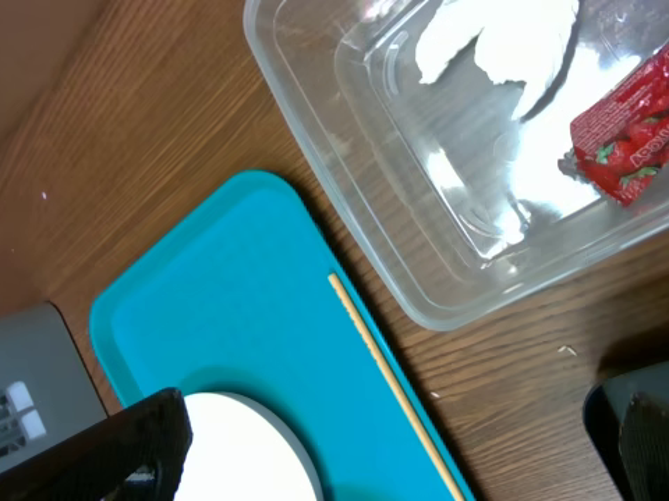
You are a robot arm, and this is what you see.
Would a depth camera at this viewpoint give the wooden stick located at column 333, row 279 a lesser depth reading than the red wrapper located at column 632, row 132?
No
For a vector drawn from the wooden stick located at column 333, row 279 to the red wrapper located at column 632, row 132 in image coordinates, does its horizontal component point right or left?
Right
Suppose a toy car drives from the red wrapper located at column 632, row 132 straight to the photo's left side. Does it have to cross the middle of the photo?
Yes
